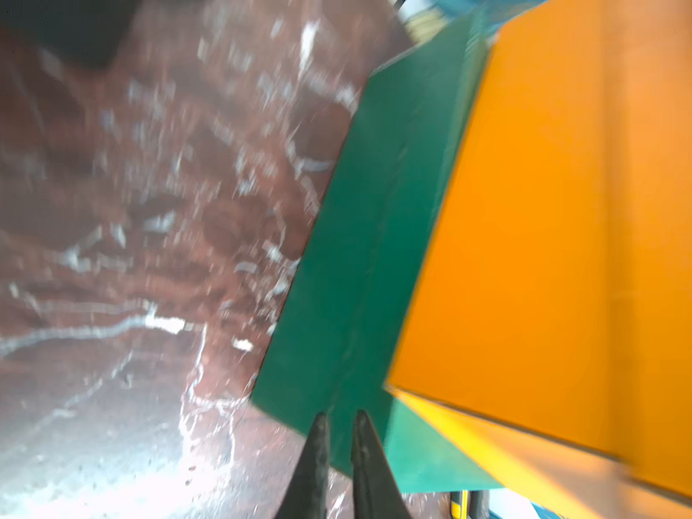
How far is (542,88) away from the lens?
17.0 cm

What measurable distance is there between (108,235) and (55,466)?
10.6 centimetres

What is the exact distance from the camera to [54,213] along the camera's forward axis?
0.136m

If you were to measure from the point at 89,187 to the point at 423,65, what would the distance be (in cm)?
26.5

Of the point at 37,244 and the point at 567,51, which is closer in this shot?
the point at 37,244

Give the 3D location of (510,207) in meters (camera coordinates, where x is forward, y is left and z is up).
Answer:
(0.143, -0.080, 0.024)

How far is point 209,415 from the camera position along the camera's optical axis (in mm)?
190

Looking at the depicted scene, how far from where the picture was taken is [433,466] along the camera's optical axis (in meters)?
0.165

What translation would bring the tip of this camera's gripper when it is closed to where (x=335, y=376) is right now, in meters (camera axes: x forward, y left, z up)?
(0.074, 0.004, -0.014)

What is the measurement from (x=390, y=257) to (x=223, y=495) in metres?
0.188

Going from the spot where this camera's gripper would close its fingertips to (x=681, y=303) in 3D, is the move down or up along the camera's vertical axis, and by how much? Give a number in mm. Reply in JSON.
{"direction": "up", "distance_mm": 37}

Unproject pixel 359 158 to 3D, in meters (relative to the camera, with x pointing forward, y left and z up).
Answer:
(0.260, -0.012, 0.085)

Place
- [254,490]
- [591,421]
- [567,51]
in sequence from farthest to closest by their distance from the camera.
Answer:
1. [254,490]
2. [567,51]
3. [591,421]

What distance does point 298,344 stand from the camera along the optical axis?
0.667ft

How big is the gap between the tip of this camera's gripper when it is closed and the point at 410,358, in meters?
0.050

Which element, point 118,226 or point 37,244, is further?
point 118,226

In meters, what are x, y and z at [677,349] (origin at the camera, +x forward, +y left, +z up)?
(0.086, -0.096, -0.024)

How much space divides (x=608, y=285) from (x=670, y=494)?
2.19 inches

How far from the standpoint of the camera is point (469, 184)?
6.59 inches

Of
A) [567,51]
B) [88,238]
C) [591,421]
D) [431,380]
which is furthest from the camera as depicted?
[567,51]

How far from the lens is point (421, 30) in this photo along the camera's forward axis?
0.440 meters

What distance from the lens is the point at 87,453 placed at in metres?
0.144

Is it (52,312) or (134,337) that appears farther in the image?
(134,337)

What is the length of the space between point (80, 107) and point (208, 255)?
94 millimetres

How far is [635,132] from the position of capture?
0.124 m

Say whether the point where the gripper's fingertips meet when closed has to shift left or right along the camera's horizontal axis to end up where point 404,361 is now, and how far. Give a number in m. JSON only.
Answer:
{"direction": "right", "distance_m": 0.028}

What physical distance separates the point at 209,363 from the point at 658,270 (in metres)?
0.222
